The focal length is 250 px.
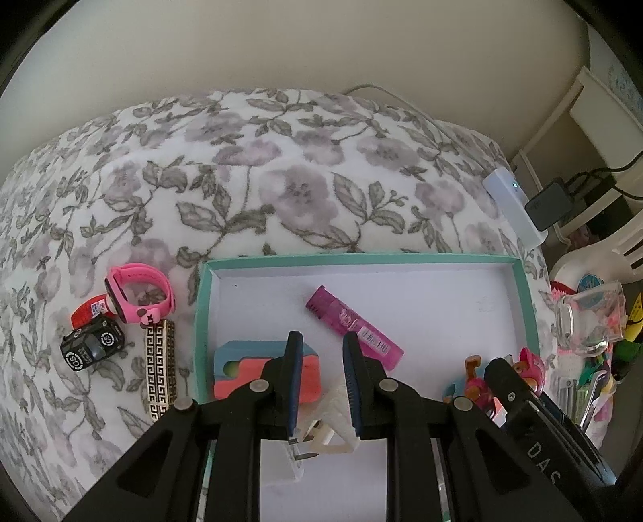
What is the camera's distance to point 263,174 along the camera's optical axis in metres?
0.217

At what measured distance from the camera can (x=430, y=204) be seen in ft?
0.781

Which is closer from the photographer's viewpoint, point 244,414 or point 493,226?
point 244,414

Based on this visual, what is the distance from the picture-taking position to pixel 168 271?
0.595 ft

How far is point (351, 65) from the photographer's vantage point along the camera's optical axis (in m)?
0.272

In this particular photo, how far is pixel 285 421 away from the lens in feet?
0.210

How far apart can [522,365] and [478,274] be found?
0.402 feet

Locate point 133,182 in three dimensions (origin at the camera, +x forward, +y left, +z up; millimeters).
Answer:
(204, 210, 106)

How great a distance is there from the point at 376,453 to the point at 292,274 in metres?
0.156

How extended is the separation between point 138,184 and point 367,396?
0.289 metres

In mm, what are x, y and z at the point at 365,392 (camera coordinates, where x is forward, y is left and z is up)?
(76, -15, -39)

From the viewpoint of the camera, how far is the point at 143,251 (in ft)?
0.603

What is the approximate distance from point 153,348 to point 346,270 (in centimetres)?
16.0

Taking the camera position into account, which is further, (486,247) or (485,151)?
(485,151)

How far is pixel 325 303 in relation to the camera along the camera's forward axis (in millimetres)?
175

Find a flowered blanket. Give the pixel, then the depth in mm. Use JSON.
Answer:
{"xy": [281, 169], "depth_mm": 225}

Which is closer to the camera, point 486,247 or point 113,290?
point 113,290

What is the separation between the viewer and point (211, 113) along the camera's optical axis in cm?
25.3
